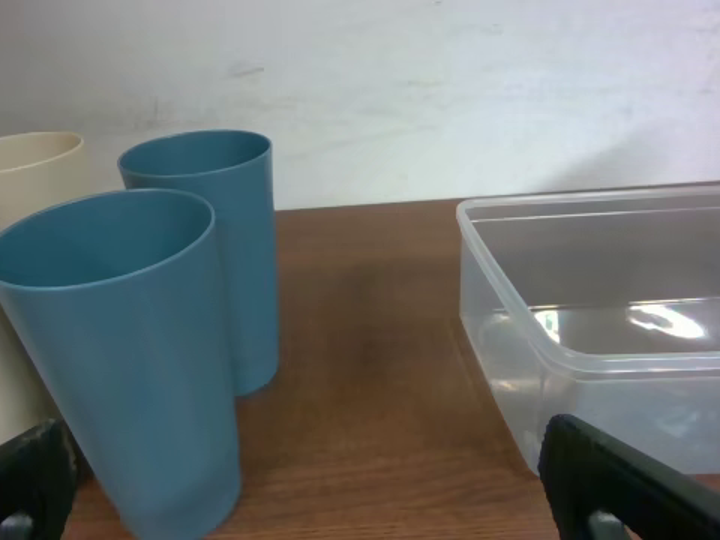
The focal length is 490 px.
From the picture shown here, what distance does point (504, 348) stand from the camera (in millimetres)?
319

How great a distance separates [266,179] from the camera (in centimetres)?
28.9

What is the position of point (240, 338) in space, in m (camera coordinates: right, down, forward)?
(-0.078, 0.045, 0.313)

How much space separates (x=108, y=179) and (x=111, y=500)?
47.3cm

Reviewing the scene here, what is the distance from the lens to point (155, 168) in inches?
12.15

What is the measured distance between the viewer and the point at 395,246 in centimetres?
53.2

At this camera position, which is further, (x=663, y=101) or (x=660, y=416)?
(x=663, y=101)

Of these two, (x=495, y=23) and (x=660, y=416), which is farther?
(x=495, y=23)

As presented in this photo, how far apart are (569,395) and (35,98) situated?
24.51 inches

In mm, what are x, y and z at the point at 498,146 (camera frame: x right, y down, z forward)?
(173, -156, 632)

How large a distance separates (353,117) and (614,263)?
333 millimetres

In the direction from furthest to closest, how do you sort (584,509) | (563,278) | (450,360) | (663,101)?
(663,101) → (563,278) → (450,360) → (584,509)

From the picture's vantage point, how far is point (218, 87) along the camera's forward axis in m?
0.557

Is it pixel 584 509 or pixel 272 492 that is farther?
pixel 272 492

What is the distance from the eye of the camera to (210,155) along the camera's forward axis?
1.082 feet

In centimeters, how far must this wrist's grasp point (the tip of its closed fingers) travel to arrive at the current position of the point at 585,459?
4.9

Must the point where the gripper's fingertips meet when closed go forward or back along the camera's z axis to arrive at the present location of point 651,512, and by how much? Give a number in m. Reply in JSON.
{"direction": "back", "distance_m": 0.024}

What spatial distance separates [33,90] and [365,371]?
0.508 metres

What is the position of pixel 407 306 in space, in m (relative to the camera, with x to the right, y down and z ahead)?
(0.040, 0.032, 0.434)

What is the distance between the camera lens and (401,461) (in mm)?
295

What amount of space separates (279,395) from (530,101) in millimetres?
475

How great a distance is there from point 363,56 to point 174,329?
1.537 ft

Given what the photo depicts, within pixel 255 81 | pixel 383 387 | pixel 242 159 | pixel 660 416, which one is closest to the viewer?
pixel 660 416

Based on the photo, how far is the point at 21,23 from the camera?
49.9 cm

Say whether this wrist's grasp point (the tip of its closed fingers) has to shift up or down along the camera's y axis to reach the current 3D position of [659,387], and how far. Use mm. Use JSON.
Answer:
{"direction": "down", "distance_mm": 20}

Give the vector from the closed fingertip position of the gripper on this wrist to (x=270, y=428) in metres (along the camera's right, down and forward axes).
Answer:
(-0.049, 0.070, 0.219)

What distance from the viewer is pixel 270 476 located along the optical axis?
28.3 centimetres
